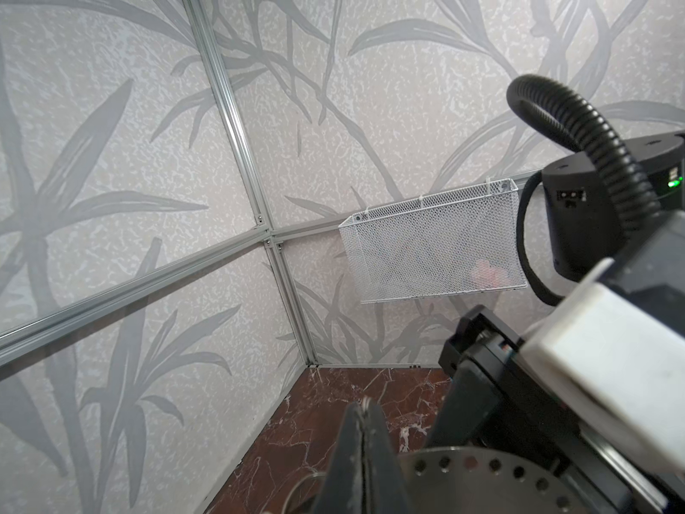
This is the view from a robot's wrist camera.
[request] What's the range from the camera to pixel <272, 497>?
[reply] About 51 centimeters.
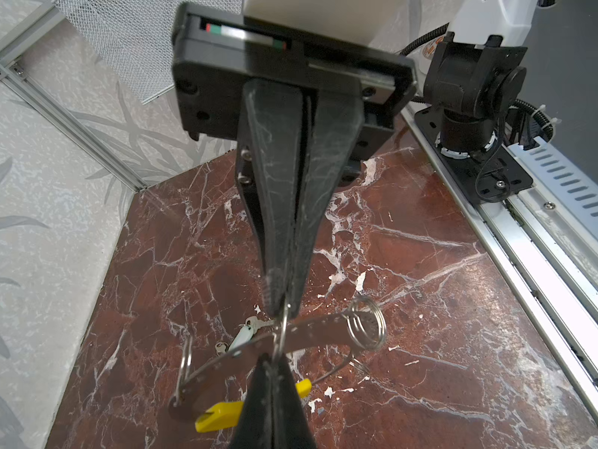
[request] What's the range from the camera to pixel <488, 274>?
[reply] About 32 centimeters.
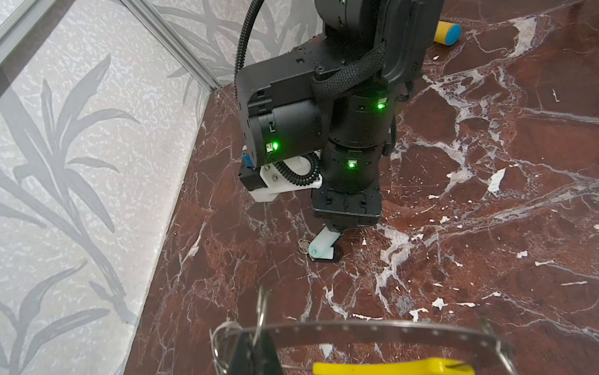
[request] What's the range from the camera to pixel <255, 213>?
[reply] About 49 centimeters.
